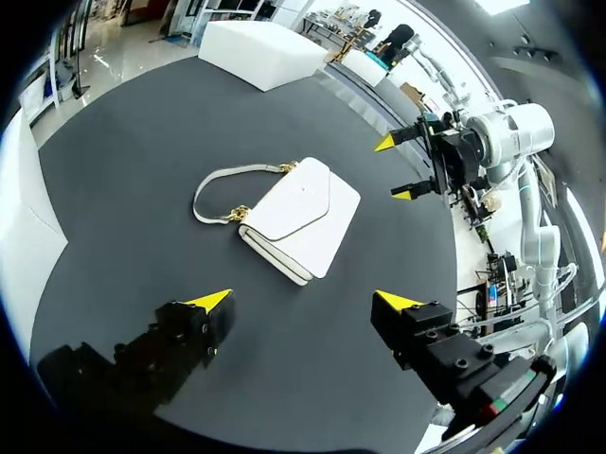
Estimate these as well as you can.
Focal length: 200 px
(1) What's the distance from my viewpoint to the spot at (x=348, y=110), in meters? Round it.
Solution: 0.71 m.
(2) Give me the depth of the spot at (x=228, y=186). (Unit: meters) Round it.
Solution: 0.32 m.
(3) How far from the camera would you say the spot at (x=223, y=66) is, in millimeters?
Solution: 439 mm.
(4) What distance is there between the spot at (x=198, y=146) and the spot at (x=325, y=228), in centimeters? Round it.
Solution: 28 cm.
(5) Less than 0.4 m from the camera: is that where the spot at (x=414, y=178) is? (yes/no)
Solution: No.
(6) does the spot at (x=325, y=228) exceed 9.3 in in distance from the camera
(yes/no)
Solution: Yes.
